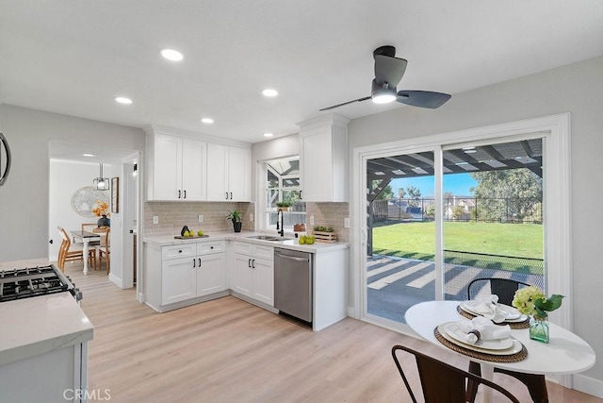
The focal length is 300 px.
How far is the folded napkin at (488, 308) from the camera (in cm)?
186.8
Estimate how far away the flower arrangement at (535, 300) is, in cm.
154.6
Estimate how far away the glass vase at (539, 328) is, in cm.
155.5
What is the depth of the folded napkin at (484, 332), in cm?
152.2
